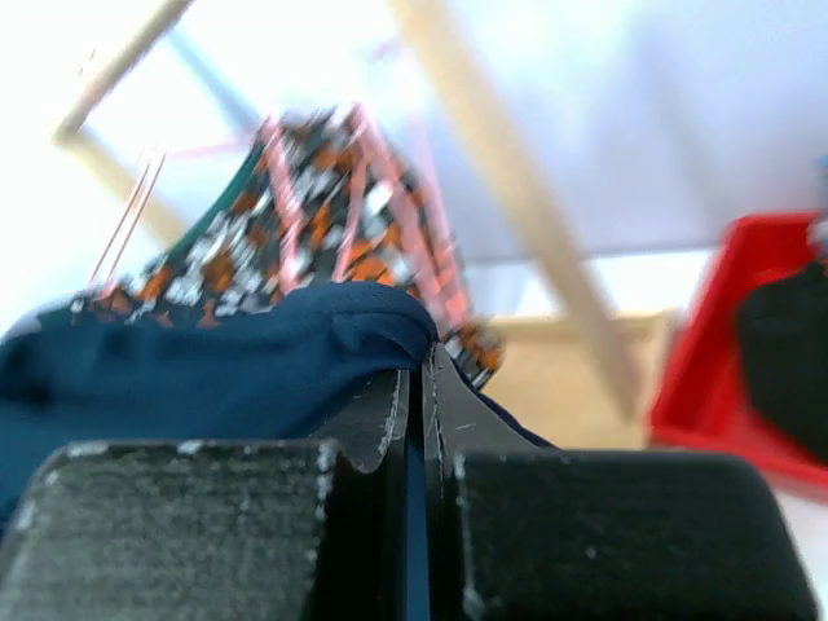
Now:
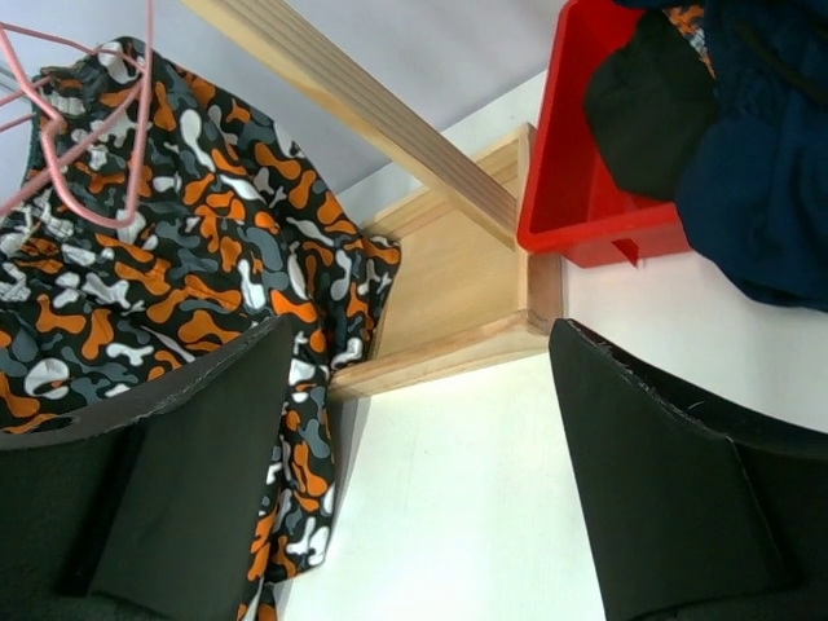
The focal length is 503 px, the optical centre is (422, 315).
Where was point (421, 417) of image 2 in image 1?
hidden
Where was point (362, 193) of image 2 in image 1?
[478, 283]
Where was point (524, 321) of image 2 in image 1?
hidden
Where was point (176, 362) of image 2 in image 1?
hidden
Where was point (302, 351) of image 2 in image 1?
hidden
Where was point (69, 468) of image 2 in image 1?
on the gripper
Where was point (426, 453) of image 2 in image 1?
hidden
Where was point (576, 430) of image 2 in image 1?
on the gripper
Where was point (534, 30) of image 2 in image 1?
[706, 224]
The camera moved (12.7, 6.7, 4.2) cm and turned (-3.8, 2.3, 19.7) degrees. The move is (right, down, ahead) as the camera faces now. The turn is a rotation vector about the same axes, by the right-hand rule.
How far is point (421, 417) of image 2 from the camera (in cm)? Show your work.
In image 1: hidden, so can't triangulate
Depth by eye ≈ 56.3 cm
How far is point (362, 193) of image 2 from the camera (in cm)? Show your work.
In image 1: (478, 283)
Lens distortion: small
With the camera's turn undone = (478, 283) rotated by (3.8, -2.3, -19.7) degrees = (439, 236)
Parallax in x = 439 - 362 = 77 px
Pixels from centre = 439 - 422 = 17 px
Depth = (focal length × move right - pixels from centre × move ahead) / parallax = (503 × 12.7 - 17 × 4.2) / 77 = (6388.1 - 71.4) / 77 = 6316.7 / 77 = 82.0 cm
